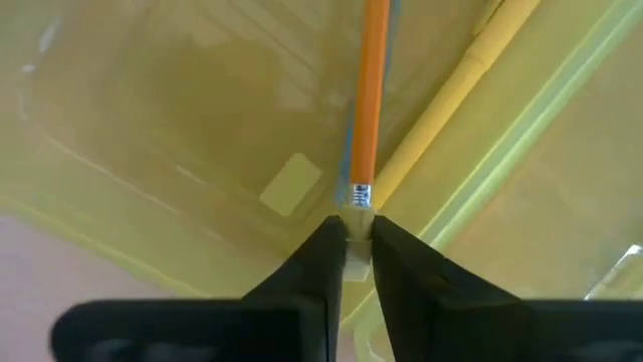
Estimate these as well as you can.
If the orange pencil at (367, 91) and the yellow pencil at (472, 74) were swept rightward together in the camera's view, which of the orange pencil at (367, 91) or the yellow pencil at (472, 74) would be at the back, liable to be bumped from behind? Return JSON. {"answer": "the orange pencil"}
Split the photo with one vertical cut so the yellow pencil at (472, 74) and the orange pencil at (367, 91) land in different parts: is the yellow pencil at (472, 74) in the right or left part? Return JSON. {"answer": "right"}
